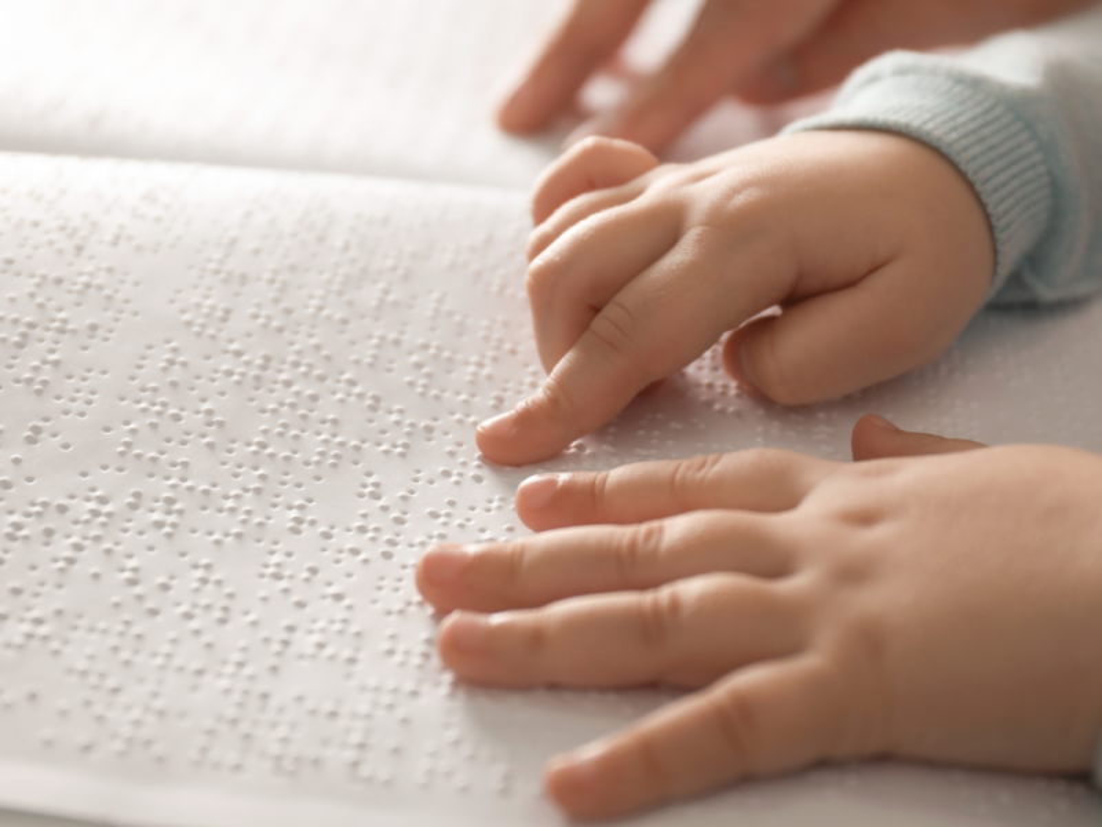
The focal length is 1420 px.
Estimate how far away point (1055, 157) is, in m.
0.224
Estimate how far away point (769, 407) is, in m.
0.206
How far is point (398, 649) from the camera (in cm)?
17.1
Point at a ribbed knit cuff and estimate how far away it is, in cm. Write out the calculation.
Location: (956, 137)
Opposite edges: (865, 68), (1047, 214)
Size in the image = √((1047 − 865)² + (214 − 68)²) = 233 px
True size ≈ 3.6 cm
Depth = focal length × true size / size in the image = 1420 × 3.6 / 233 = 21.9 cm
